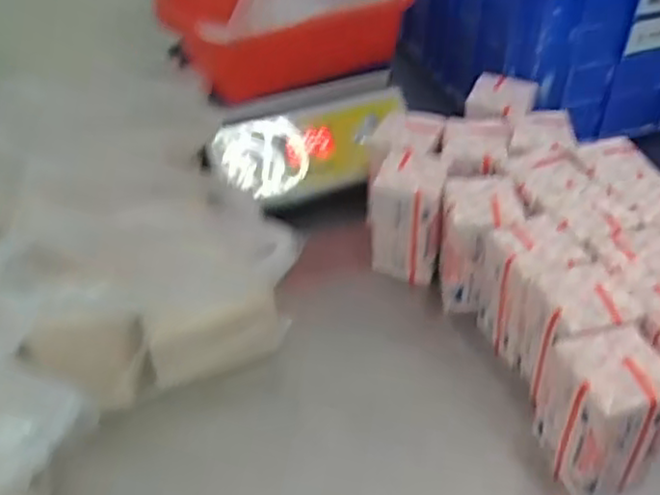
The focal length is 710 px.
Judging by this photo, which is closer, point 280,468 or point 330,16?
point 280,468

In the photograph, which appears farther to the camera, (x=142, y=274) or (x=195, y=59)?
(x=195, y=59)

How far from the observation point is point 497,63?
0.945 metres

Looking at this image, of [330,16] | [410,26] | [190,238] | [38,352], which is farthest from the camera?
[410,26]

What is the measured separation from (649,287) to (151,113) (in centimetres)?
49.0

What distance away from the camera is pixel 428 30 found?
0.986 m

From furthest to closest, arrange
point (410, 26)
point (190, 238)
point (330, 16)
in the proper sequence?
1. point (410, 26)
2. point (330, 16)
3. point (190, 238)

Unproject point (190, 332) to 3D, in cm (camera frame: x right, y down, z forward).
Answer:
(-12.2, 7.4, 62.6)

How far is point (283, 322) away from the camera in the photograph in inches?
26.87

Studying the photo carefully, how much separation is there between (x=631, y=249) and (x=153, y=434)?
0.458 metres

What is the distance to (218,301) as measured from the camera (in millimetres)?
615

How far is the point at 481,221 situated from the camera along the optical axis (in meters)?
0.665

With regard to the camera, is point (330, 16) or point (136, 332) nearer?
point (136, 332)

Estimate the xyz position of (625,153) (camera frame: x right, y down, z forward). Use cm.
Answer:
(30.8, -9.8, 72.8)

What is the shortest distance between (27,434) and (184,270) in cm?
16.8

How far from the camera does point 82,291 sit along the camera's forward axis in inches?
22.16

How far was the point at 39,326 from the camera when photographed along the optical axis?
0.549m

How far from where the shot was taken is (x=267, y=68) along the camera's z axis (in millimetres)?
839

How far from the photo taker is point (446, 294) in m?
0.730

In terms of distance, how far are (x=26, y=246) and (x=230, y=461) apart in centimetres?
25.4

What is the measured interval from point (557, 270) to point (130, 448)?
1.302ft

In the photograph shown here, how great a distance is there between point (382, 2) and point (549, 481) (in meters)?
0.543

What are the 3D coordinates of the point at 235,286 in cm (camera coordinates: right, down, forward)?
(-8.1, 3.3, 61.1)
